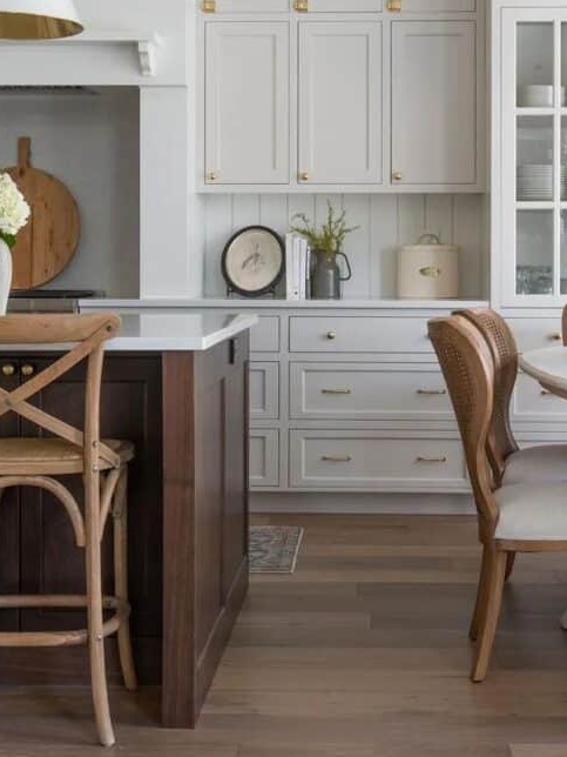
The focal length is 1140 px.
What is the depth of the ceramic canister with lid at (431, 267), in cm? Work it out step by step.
Edge pixels: (428, 234), (428, 300)
True span: about 28.4 cm
Span in the image = 300 - 234 = 66 px
Depth = focal length * true span / span in the image = 1140 * 28.4 / 66 = 490.5 cm
